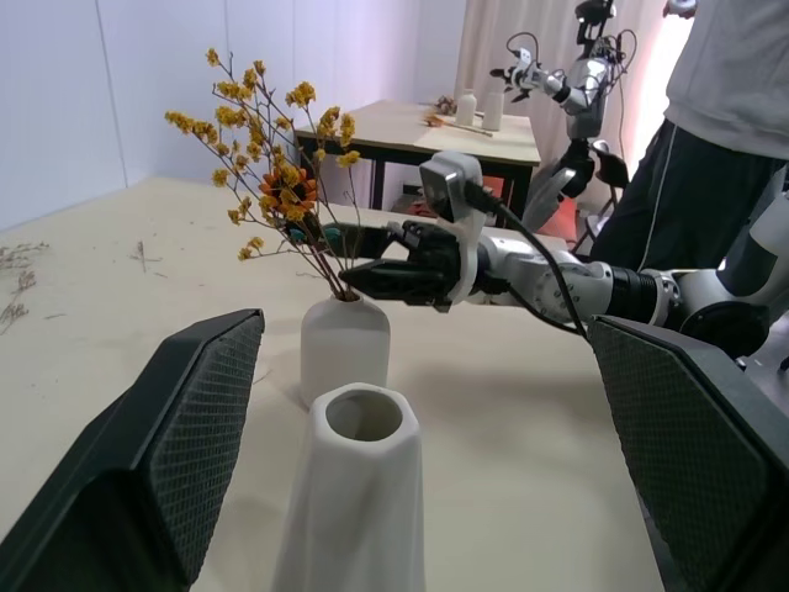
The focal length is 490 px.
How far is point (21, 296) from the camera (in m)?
0.545
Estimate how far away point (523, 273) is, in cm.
41.4
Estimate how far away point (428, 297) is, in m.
0.377
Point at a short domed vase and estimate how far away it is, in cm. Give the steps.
Position in the image: (347, 347)
Endpoints: (301, 350), (388, 350)
Span in the image = 388 - 301 = 87 px
True span ≈ 7.0 cm
Distance from the camera = focal length * true span / span in the image = 490 * 7.0 / 87 = 39.4 cm
